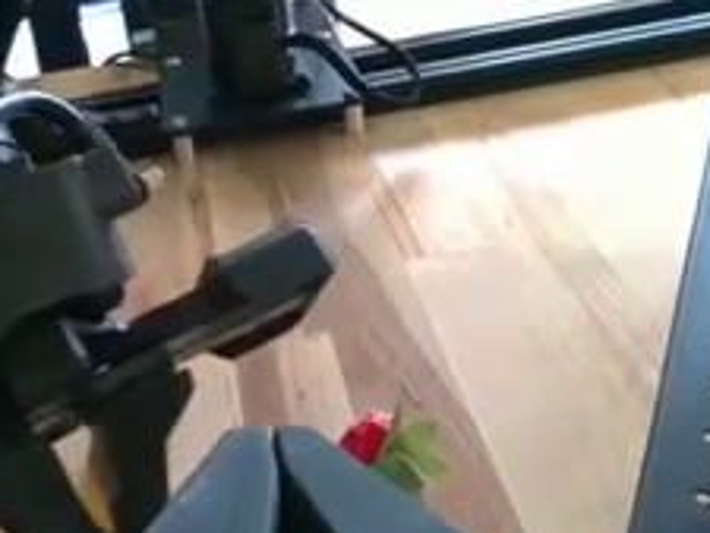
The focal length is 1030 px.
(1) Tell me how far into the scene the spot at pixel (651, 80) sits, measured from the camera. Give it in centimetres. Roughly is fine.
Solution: 66 cm
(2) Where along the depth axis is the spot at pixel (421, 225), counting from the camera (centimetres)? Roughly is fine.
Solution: 54 cm
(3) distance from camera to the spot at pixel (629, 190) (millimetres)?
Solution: 549 mm
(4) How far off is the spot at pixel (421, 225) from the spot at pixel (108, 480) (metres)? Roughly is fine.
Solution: 0.29 m
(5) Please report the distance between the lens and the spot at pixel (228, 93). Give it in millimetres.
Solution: 651 mm
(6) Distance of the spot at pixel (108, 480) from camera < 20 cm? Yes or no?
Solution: no
